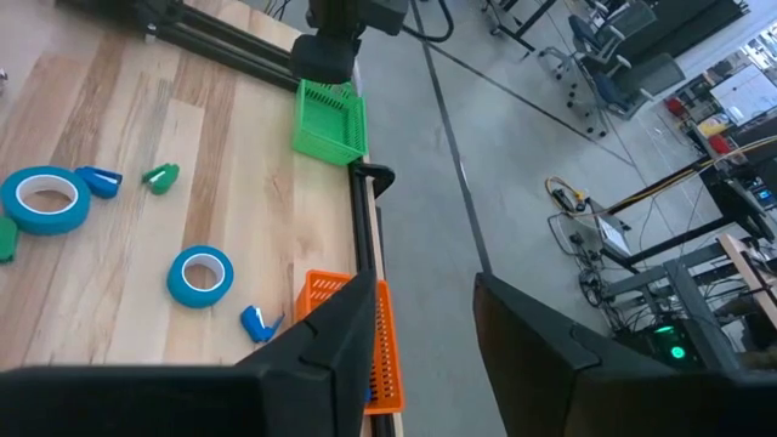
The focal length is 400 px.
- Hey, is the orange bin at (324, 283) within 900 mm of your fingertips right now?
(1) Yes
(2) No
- 1
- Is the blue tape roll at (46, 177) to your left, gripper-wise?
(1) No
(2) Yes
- 2
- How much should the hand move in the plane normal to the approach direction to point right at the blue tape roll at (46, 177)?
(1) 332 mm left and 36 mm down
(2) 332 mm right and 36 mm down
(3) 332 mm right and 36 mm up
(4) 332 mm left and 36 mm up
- 1
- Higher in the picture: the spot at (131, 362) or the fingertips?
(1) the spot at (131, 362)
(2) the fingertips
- 2
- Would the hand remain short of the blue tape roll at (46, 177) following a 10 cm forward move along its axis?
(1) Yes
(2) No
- 1
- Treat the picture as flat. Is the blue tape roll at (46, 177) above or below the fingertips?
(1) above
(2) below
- 1
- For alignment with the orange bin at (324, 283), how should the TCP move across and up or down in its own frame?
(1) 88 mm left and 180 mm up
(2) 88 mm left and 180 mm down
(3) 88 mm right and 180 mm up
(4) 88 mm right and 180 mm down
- 2
